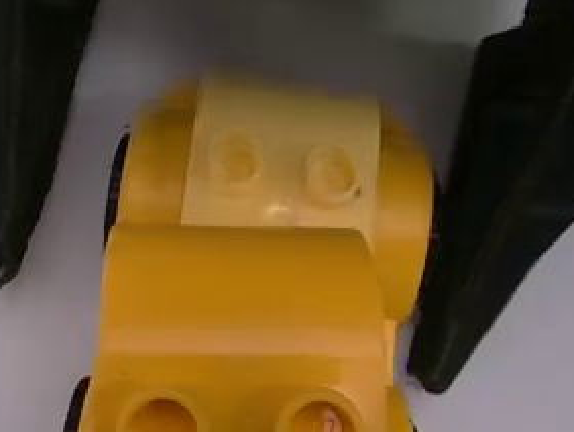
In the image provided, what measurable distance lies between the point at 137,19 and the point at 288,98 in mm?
61

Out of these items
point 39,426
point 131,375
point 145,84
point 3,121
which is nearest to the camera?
point 131,375

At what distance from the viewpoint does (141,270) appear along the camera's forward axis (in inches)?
3.56

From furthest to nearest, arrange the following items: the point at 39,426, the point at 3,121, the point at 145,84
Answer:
the point at 145,84, the point at 39,426, the point at 3,121

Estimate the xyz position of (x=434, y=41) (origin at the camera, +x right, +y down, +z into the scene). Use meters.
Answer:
(0.034, -0.040, 0.190)

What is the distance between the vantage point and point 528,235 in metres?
0.14

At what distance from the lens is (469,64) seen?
7.44 inches

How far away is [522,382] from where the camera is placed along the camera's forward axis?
0.553 ft

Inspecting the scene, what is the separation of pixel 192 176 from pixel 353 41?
7.4 cm

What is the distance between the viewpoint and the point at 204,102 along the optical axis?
0.442ft

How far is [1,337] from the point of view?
6.24 inches

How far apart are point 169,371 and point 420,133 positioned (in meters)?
0.11

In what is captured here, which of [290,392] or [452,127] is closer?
[290,392]

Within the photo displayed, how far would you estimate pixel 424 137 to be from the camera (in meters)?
0.18

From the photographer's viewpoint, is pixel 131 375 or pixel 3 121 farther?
pixel 3 121

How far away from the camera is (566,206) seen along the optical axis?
13.4 centimetres

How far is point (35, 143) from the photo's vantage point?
0.14 meters

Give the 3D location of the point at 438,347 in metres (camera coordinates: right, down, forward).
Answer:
(0.028, 0.025, 0.151)

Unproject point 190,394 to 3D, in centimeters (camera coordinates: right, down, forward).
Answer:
(-1.0, 1.9, 8.3)

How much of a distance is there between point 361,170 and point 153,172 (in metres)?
0.04

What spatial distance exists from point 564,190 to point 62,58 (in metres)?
0.09

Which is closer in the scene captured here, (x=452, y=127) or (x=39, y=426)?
(x=39, y=426)

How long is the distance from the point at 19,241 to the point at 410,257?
7.3cm
